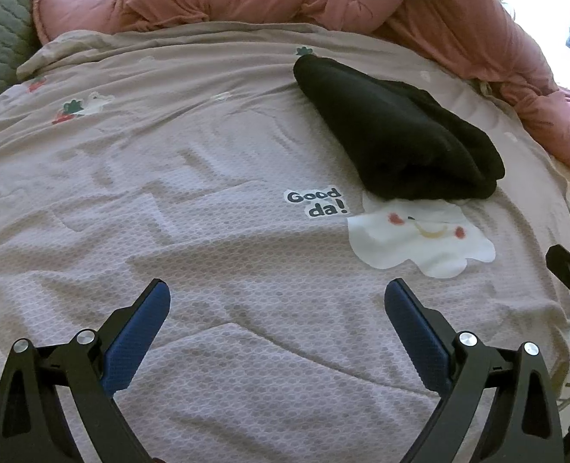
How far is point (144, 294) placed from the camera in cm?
9.0

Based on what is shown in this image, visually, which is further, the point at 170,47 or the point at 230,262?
the point at 170,47

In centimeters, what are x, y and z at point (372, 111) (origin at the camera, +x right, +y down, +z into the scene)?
(7.6, -10.1, 20.2)

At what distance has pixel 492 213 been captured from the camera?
22.4cm

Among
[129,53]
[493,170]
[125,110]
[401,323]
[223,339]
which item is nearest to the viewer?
[401,323]

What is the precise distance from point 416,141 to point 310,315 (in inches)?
5.93

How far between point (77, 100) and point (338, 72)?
37.3 centimetres

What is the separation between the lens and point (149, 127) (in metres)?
0.256

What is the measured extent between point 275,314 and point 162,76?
0.377 m

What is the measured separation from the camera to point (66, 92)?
0.911 ft

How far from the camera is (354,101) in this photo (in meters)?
0.221

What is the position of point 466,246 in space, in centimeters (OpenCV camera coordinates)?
(15.3, 1.6, 18.7)

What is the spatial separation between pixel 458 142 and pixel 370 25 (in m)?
0.495

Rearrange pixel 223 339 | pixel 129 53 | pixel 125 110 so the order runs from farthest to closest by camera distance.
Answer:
pixel 129 53 > pixel 125 110 > pixel 223 339

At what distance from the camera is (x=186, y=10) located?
388mm

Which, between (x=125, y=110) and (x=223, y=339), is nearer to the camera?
(x=223, y=339)

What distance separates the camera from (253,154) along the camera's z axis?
240 mm

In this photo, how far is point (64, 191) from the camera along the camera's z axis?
0.175 metres

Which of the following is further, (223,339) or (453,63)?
(453,63)

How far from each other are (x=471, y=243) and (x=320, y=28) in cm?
55.8

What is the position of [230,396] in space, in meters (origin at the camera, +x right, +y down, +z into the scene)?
(-0.026, 0.083, 0.112)

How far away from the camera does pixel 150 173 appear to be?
0.208 metres

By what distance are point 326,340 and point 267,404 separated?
0.157 ft
